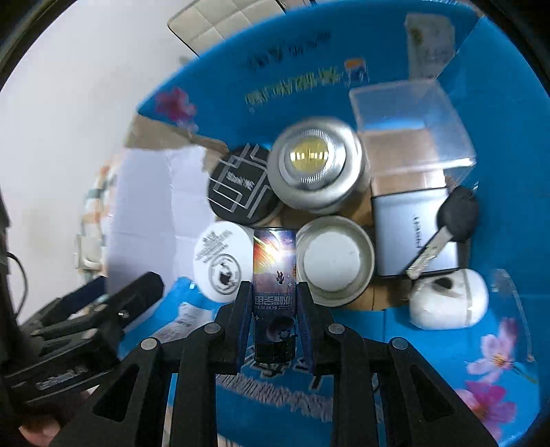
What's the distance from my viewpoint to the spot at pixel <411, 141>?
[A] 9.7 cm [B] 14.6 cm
B
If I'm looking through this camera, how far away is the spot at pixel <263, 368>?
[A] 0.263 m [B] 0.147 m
B
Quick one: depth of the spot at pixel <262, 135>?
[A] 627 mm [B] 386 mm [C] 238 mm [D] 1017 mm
C
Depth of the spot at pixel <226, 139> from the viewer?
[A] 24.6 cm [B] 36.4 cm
A
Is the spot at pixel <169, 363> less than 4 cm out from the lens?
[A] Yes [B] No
B
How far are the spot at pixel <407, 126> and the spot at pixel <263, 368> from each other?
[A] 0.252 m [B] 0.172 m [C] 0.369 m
A
